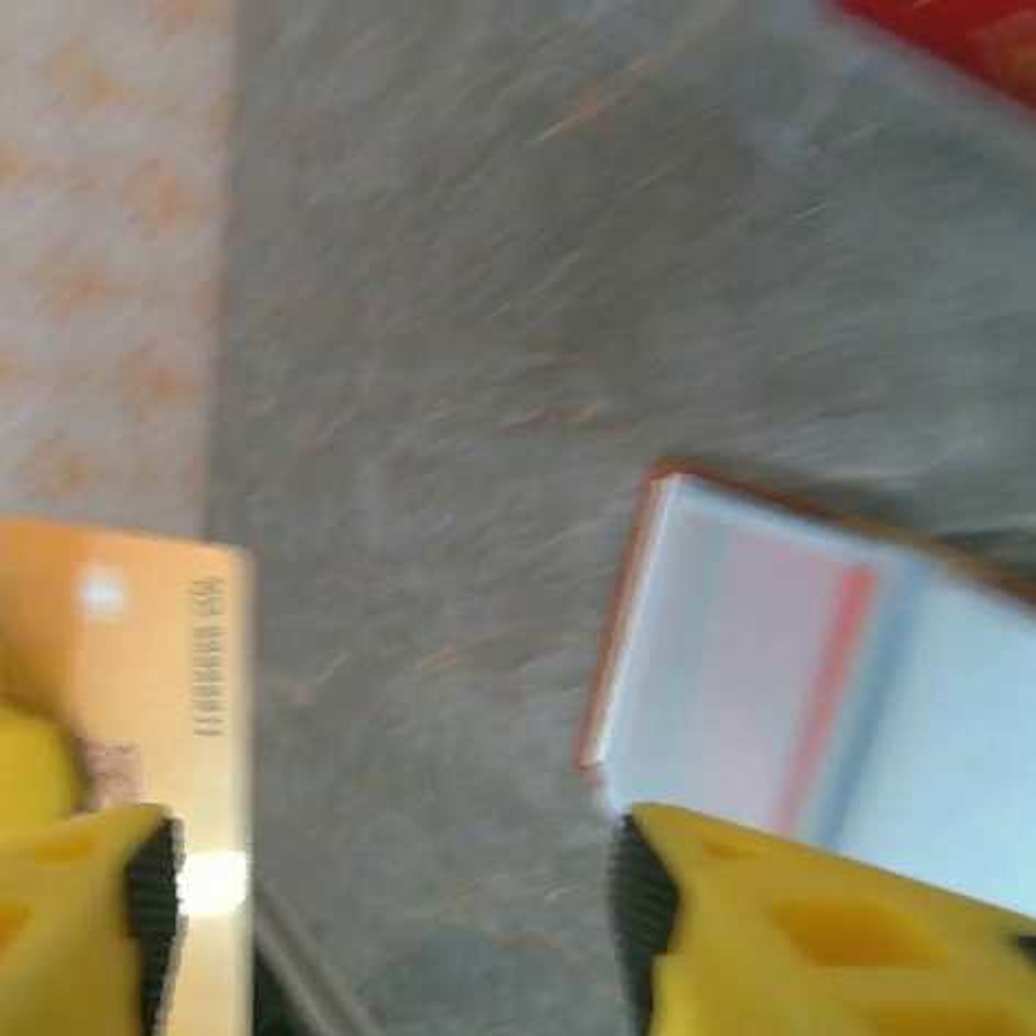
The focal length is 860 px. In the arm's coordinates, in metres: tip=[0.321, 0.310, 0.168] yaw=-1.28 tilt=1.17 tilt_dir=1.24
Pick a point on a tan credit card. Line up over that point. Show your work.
Tan credit card: at (126, 626)
Going straight down, the gripper lands at: (1031, 751)
Error right in the picture ≈ -0.055 m
Error up in the picture ≈ 0.024 m
Picture right, in the arm's axes = (cos(yaw), sin(yaw)) = (cos(-1.28), sin(-1.28)) = (0.287, -0.958)
Picture up, in the arm's axes = (-sin(yaw), cos(yaw)) = (0.958, 0.287)
Move = error right × picture right + error up × picture up = -0.055 × (0.287, -0.958) + 0.024 × (0.958, 0.287) = (0.007, 0.060) m
Target = tip + move = (0.321, 0.310) + (0.007, 0.060) = (0.328, 0.370) m
Distance to move = √(0.007² + 0.060²) = 0.060 m
Lined up already (within 0.02 m)? 0.060 ≥ 0.02, so no
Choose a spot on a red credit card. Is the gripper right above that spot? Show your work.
Red credit card: at (1023, 44)
Going straight down, the gripper lands at: (1031, 751)
Error right in the picture ≈ 0.021 m
Error up in the picture ≈ 0.113 m
Picture right, in the arm's axes = (cos(yaw), sin(yaw)) = (cos(-1.28), sin(-1.28)) = (0.287, -0.958)
Picture up, in the arm's axes = (-sin(yaw), cos(yaw)) = (0.958, 0.287)
Move = error right × picture right + error up × picture up = 0.021 × (0.287, -0.958) + 0.113 × (0.958, 0.287) = (0.114, 0.012) m
Target = tip + move = (0.321, 0.310) + (0.114, 0.012) = (0.435, 0.322) m
Distance to move = √(0.114² + 0.012²) = 0.115 m
Lined up (within 0.02 m)? 0.115 ≥ 0.02, so no
